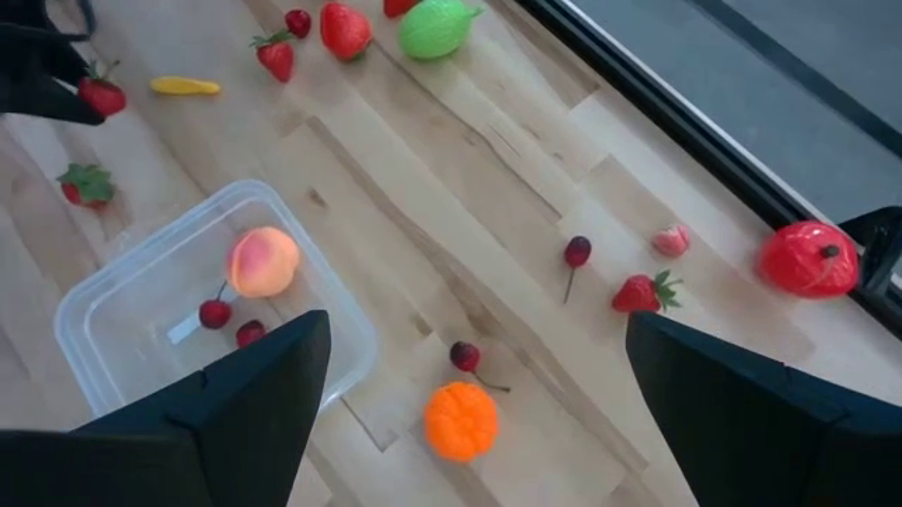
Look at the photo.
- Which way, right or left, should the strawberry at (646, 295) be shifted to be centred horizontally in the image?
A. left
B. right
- A.
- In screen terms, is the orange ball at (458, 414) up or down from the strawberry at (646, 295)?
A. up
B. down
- B.
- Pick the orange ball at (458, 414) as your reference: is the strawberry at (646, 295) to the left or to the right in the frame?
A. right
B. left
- A.
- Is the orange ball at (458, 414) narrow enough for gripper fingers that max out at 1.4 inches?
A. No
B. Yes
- A.
